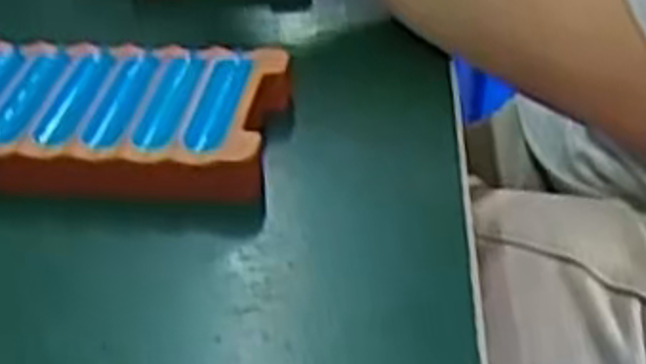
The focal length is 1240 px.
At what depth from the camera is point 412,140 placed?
436mm

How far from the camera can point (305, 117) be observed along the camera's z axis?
43.0 cm

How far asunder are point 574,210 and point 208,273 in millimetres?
297

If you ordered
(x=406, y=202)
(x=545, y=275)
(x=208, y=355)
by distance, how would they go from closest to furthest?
(x=208, y=355) < (x=406, y=202) < (x=545, y=275)

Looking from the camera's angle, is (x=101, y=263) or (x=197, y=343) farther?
(x=101, y=263)

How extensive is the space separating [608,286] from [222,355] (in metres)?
0.276

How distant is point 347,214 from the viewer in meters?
0.381

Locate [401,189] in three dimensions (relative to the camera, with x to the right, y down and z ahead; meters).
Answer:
(0.026, 0.003, 0.409)

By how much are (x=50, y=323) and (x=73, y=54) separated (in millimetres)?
135

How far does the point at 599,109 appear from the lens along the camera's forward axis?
0.422 m

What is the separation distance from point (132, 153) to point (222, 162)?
2.7cm

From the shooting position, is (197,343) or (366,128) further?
(366,128)

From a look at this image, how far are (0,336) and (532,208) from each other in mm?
315

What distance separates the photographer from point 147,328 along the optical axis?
326 millimetres

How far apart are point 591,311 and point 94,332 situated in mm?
281

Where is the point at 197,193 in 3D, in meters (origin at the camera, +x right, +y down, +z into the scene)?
(-0.038, 0.004, 0.380)

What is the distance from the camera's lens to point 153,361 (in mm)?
315

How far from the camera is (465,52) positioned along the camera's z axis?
0.448 metres

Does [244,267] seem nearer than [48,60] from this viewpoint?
Yes

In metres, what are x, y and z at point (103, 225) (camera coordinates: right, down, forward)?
(-0.067, 0.013, 0.379)

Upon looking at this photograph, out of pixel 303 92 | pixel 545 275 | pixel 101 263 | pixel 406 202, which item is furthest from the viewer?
pixel 545 275

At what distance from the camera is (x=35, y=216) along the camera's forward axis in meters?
0.382

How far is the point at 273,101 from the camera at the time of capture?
1.390ft
